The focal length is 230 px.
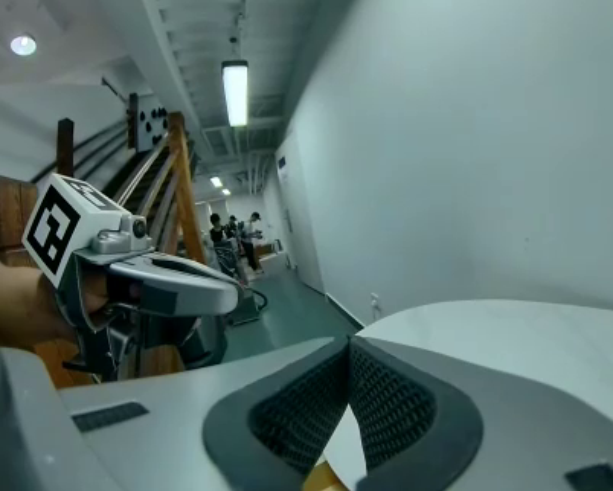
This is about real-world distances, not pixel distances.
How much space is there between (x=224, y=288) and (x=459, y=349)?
18.28 inches

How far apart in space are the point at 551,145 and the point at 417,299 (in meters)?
0.88

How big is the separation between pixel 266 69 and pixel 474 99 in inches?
89.89

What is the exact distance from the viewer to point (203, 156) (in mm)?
3811

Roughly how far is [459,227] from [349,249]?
1.09m

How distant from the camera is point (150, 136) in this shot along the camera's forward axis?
4909 millimetres

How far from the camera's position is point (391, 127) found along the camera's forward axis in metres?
0.91

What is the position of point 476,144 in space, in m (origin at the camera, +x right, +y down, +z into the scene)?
(0.505, -0.308, 0.533)

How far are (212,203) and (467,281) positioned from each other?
15.212 feet

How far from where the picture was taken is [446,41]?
49.4 cm

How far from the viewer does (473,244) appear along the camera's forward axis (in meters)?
0.64

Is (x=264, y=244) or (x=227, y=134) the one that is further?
(x=264, y=244)

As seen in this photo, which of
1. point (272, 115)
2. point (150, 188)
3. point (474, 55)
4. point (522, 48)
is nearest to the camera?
point (522, 48)

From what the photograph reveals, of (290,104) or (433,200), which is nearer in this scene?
(433,200)

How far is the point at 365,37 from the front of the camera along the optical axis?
34.52 inches

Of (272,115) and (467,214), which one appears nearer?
(467,214)

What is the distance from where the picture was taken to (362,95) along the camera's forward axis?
105.8cm

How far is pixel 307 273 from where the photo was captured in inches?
134.29

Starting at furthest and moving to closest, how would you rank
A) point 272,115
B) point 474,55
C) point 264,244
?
point 264,244 > point 272,115 > point 474,55

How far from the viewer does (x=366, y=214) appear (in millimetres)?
1340

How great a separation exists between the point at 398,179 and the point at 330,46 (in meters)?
1.12

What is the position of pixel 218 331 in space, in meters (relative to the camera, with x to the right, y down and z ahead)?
(-0.826, 0.795, 2.085)

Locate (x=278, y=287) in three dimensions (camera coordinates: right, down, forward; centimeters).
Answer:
(-46.7, 68.3, 378.5)
